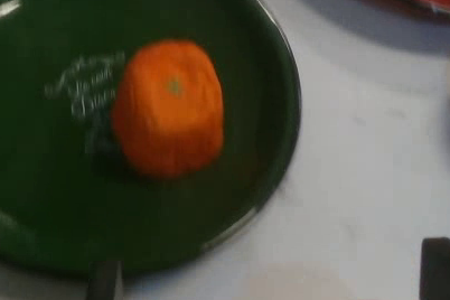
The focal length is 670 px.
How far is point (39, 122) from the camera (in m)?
0.36
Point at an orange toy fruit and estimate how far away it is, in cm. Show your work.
Pixel: (168, 109)
Edges: (167, 40), (167, 177)
Size in pixels = 177 − 40 = 137 px
True size ≈ 7.2 cm
Distance = focal length × true size / size in pixels = 670 × 7.2 / 137 = 35.2 cm
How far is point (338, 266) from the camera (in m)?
0.36
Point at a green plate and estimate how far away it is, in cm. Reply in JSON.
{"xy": [9, 52], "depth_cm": 38.1}
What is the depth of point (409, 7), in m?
0.45
